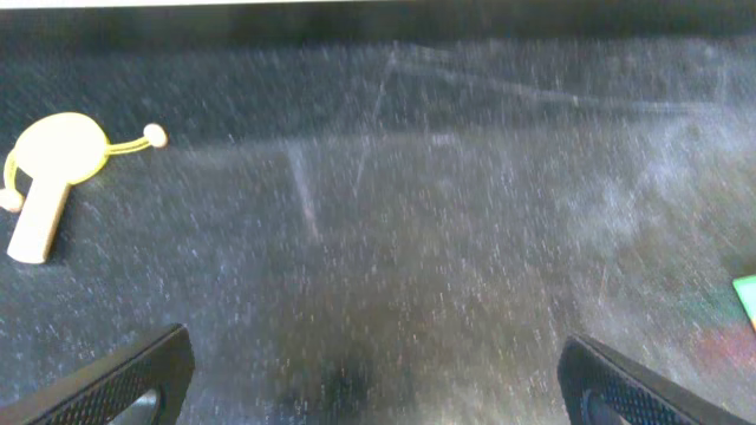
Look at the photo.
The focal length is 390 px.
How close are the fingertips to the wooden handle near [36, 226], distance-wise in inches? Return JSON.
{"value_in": 9.4}

